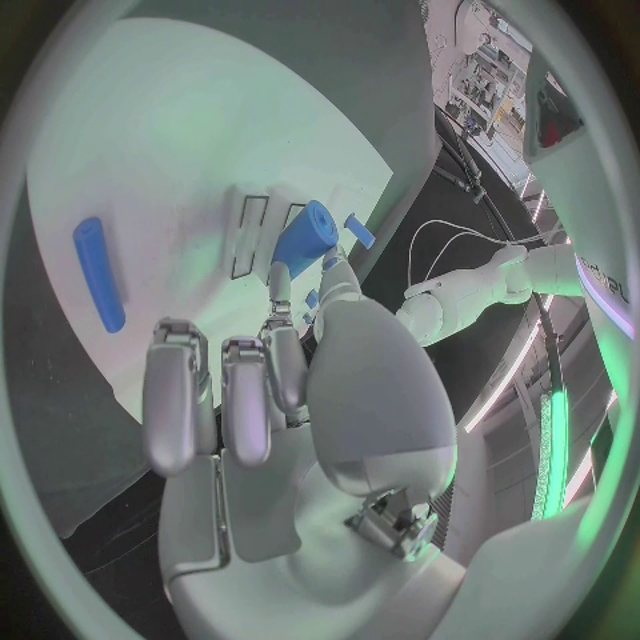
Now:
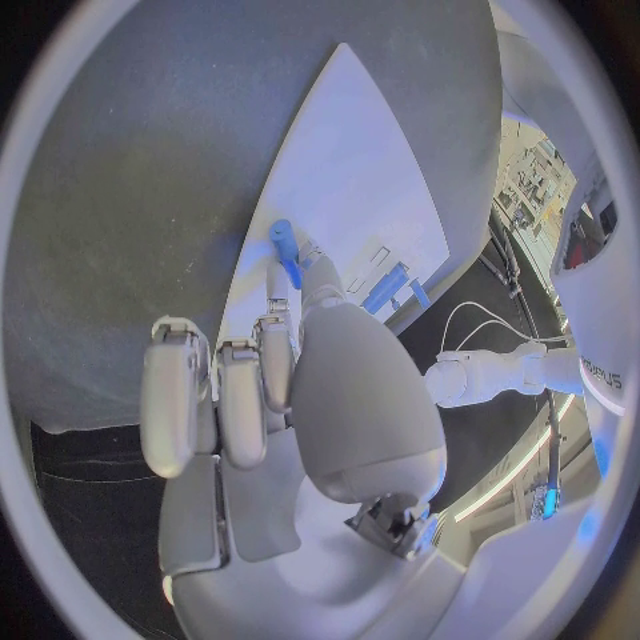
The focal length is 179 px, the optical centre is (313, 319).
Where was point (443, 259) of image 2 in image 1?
[386, 182]
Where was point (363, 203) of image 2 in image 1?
[177, 157]
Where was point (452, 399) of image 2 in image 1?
[430, 336]
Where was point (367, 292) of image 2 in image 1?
[269, 264]
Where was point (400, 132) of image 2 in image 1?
[187, 21]
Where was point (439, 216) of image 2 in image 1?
[353, 121]
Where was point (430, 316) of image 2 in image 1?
[392, 248]
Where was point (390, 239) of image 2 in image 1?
[271, 179]
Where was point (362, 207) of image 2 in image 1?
[179, 164]
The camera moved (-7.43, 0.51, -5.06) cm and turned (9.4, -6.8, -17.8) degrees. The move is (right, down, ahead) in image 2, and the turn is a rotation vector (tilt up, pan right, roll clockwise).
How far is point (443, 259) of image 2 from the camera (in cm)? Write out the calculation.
Match in image 1: (386, 182)
Lens distortion: too large to triangulate
Depth by eye: about 31.1 cm
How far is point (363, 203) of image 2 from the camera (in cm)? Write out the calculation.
Match in image 1: (177, 157)
Lens distortion: too large to triangulate
Depth by eye: about 12.4 cm
